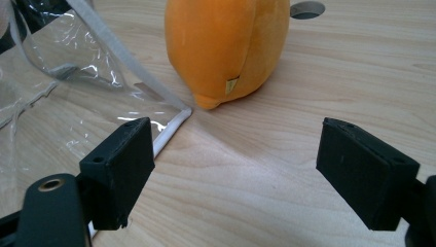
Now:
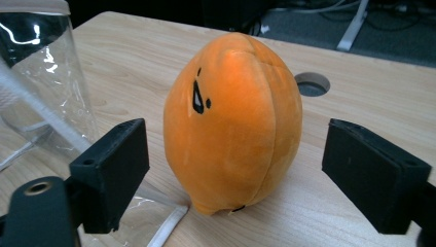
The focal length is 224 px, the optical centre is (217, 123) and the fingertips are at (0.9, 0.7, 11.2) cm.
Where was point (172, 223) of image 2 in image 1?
[178, 122]
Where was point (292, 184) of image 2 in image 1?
[279, 82]
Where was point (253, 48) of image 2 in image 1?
out of view
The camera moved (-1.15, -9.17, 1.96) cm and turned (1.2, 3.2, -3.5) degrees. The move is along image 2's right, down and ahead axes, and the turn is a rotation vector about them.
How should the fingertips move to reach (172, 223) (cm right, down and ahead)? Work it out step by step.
In image 1: (178, 122)
Lens distortion: small
Corrected for the turn = (178, 122) rotated by (-1.2, -3.2, 3.5) degrees = (165, 124)
Parallax in y = 124 - 223 = -99 px
Pixels from centre = 124 - 123 = 1 px
Depth = (focal length * move down - pixels from centre * move ahead) / parallax = (224 * (-9.17) - 1 * 1.96) / (-99) = (-2054.08 - 1.96) / (-99) = -2056.04 / (-99) = 20.8 cm
Right of the camera = (x - centre x) * depth / focal length = (172 - 217) * 20.8 / 224 = -4.2 cm
Down from the camera = (y - centre y) * depth / focal length = (223 - 123) * 20.8 / 224 = 9.3 cm
Offset = (right, down, depth) - fingertips = (-4.2, 9.3, 20.8) - (0.9, 0.7, 11.2) = (-5.1, 8.6, 9.6) cm
Between the fingers? no
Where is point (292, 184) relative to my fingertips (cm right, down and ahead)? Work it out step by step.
In image 1: (279, 82)
Lens distortion: small
Corrected for the turn = (279, 82) rotated by (-1.2, -3.2, 3.5) degrees = (268, 91)
Parallax in y = 91 - 184 = -93 px
Pixels from centre = 91 - 123 = -32 px
Depth = (focal length * move down - pixels from centre * move ahead) / parallax = (224 * (-9.17) - (-32) * 1.96) / (-93) = (-2054.08 - (-62.72)) / (-93) = -1991.36 / (-93) = 21.4 cm
Right of the camera = (x - centre x) * depth / focal length = (292 - 217) * 21.4 / 224 = 7.2 cm
Down from the camera = (y - centre y) * depth / focal length = (184 - 123) * 21.4 / 224 = 5.8 cm
Offset = (right, down, depth) - fingertips = (7.2, 5.8, 21.4) - (0.9, 0.7, 11.2) = (6.3, 5.1, 10.2) cm
Between the fingers? no
